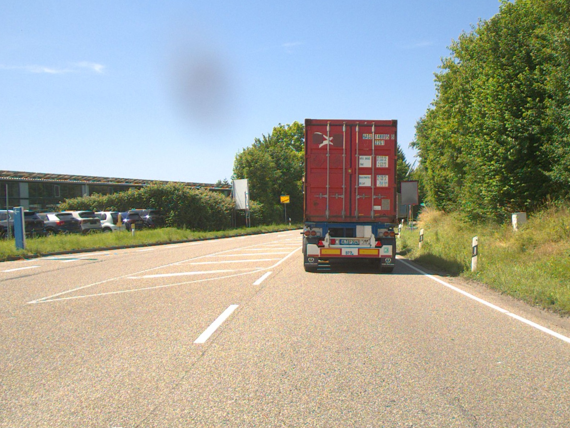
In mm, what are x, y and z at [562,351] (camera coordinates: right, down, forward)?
(3159, 1492, 6954)

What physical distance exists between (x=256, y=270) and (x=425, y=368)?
36.8ft

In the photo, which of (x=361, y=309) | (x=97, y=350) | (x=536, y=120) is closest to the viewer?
(x=97, y=350)

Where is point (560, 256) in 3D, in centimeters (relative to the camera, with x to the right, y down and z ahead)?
(714, 106, 1582)

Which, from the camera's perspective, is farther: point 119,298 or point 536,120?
point 536,120

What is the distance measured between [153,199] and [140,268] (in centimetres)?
2564

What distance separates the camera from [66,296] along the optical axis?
38.4 feet

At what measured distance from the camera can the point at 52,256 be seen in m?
22.5

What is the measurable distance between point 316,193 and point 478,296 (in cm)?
525

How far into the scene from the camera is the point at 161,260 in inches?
822

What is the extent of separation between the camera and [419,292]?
12489 millimetres

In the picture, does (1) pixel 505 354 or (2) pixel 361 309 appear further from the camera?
(2) pixel 361 309

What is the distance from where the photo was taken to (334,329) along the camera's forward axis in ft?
27.3

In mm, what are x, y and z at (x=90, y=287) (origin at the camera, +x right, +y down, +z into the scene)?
(-4015, 1452, 13095)

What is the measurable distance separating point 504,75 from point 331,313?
49.2 feet

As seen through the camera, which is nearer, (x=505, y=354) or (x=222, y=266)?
(x=505, y=354)

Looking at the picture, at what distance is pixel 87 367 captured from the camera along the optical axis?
21.2ft

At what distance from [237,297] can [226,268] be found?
6.20 meters

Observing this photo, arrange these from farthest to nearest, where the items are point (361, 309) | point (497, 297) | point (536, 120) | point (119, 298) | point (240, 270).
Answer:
1. point (536, 120)
2. point (240, 270)
3. point (497, 297)
4. point (119, 298)
5. point (361, 309)

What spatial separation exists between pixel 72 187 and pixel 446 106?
40156 millimetres

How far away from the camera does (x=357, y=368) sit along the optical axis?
6259 mm

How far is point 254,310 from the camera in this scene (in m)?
9.97

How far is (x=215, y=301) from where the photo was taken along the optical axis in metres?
11.0
